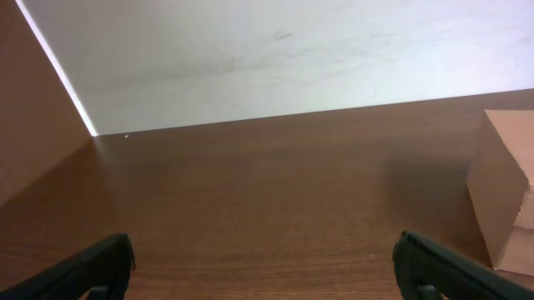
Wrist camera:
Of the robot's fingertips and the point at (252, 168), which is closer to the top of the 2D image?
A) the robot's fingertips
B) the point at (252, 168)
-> B) the point at (252, 168)
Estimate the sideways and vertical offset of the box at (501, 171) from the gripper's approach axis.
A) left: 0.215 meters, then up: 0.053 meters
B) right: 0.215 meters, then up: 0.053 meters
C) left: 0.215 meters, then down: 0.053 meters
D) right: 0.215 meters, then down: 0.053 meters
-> D) right: 0.215 meters, then down: 0.053 meters
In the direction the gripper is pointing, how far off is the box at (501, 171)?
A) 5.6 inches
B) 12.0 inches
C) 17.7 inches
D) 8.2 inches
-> A) 5.6 inches
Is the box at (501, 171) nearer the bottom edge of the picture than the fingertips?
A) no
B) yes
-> A) no
